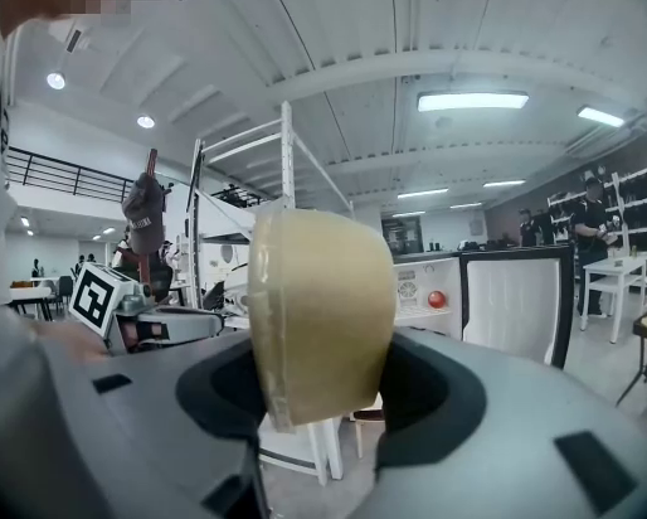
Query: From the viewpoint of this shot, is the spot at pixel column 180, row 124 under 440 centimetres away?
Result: yes
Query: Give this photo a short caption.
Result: Gripper holding a pale yellow block indoors
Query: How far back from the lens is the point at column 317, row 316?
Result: 8.0 centimetres
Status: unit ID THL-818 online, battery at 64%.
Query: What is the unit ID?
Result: The unit ID is THL-818.
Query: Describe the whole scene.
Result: A grey gripper with black fingertips holds a pale yellow, plastic-wrapped-looking object in a large, bright indoor space. Behind it are a white metal frame, a hanging cap, white tables and a small red ball. A few people in dark clothes stand in the background near shelves on the right.
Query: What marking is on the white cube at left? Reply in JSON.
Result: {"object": "white cube", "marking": "black and white square fiducial-style pattern"}
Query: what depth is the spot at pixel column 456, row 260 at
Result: 70.5 centimetres
